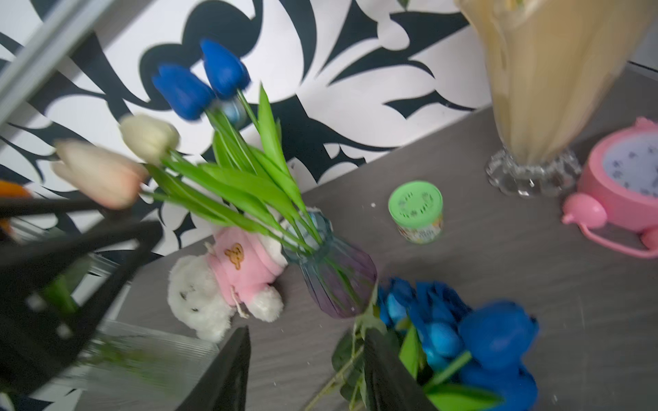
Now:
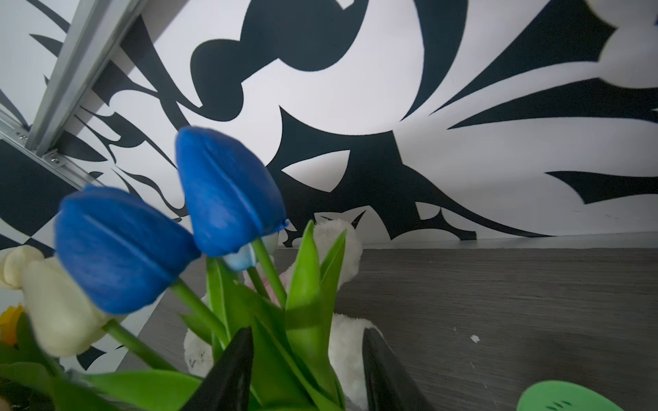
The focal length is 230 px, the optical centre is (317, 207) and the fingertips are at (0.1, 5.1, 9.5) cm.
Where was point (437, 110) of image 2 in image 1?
[318, 75]
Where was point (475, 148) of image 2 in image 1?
[345, 96]
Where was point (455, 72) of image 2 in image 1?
[319, 49]
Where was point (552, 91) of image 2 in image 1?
[367, 55]
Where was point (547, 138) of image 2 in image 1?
[375, 82]
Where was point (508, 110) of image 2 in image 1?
[353, 69]
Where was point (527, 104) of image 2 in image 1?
[360, 64]
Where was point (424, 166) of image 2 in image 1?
[321, 116]
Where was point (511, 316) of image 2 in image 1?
[387, 186]
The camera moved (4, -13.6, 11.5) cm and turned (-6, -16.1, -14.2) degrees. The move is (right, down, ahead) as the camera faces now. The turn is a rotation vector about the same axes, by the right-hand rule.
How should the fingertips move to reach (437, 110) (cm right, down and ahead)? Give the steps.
Match in image 1: (318, 75)
Lens distortion: small, but non-square pixels can throw off triangulation
Depth: about 22.7 cm
Right of the camera: about 11.9 cm
Down from the camera: about -8.9 cm
From the fingertips = (right, down, depth) - fingertips = (11.9, -8.9, 22.7) - (0.1, 5.1, 9.5) = (11.8, -14.0, 13.2) cm
Between the fingers? no
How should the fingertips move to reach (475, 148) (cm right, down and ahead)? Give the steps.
Match in image 1: (345, 96)
Lens distortion: small, but non-square pixels can throw off triangulation
Depth: about 24.1 cm
Right of the camera: about 16.7 cm
Down from the camera: about -5.7 cm
From the fingertips = (right, down, depth) - fingertips = (16.7, -5.7, 24.1) - (0.1, 5.1, 9.5) = (16.6, -10.8, 14.6) cm
Between the fingers? no
